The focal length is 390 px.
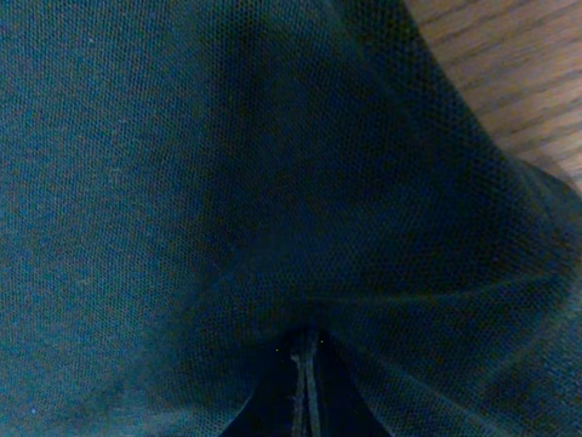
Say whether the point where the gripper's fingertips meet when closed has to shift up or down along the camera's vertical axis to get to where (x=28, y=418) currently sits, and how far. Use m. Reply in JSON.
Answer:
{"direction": "down", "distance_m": 0.024}

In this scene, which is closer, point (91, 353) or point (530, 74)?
point (530, 74)

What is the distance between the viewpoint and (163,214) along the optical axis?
9.4 cm

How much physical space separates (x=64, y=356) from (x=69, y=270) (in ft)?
0.085

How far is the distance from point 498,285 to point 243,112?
0.215 ft

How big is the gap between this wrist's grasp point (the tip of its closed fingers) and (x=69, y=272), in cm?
6.4

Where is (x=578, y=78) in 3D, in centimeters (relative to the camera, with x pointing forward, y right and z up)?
(7.2, 5.5, 2.7)

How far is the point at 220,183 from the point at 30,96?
1.84 inches

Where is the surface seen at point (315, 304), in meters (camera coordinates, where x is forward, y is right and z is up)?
(0.091, 0.006, -0.020)

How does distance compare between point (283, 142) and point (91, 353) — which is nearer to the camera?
point (283, 142)

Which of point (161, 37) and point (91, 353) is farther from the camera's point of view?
point (91, 353)

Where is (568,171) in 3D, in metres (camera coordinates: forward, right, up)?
(0.076, 0.056, 0.009)

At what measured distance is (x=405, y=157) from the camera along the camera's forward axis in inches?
3.16

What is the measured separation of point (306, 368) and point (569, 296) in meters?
0.056

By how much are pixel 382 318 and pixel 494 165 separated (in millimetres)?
41

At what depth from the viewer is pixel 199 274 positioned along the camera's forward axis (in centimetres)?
9.7

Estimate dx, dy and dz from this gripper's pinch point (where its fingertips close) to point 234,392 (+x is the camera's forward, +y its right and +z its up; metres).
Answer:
(0.006, -0.018, -0.010)

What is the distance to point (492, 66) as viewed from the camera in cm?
7.5

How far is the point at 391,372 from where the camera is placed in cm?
9.2

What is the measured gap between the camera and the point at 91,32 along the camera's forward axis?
84mm

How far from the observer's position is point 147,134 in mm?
89

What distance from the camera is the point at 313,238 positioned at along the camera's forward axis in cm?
8.8

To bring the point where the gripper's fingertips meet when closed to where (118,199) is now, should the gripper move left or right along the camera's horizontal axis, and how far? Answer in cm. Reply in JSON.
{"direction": "left", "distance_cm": 4.4}

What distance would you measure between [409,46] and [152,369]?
9.9cm

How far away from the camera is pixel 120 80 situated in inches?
3.37
